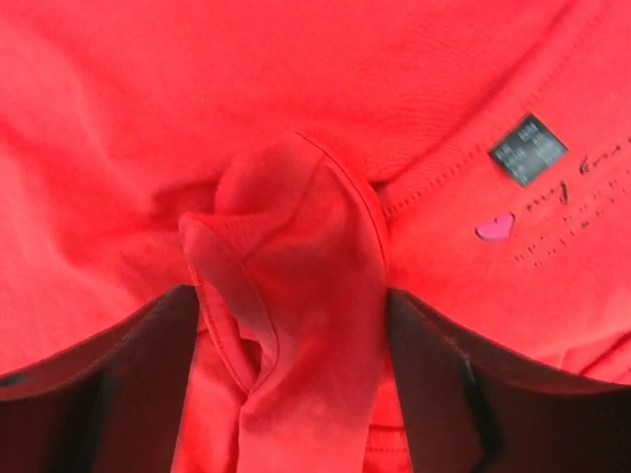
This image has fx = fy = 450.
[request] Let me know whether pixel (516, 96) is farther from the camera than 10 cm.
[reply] Yes.
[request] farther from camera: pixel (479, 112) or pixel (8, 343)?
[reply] Pixel (8, 343).
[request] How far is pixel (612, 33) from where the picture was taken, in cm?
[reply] 12.6 cm.
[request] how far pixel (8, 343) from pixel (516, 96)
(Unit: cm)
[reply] 22.8 cm.
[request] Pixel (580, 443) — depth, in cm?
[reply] 4.9 cm.
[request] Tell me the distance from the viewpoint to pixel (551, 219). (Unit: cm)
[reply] 14.4 cm.
